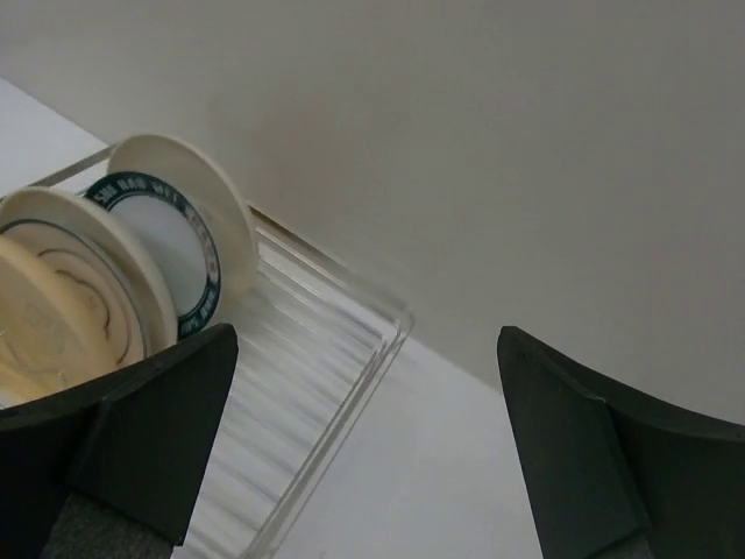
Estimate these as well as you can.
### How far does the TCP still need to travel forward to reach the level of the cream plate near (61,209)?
18.3 cm.

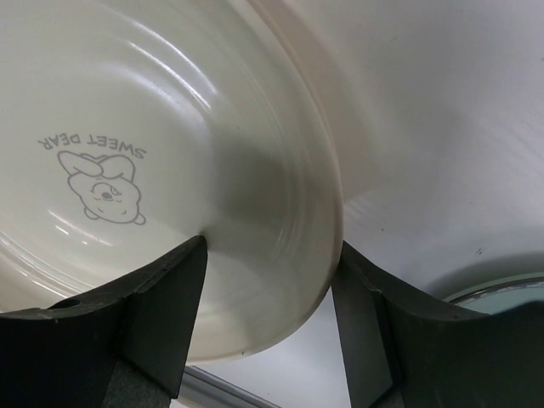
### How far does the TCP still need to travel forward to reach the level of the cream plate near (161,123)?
1.8 cm.

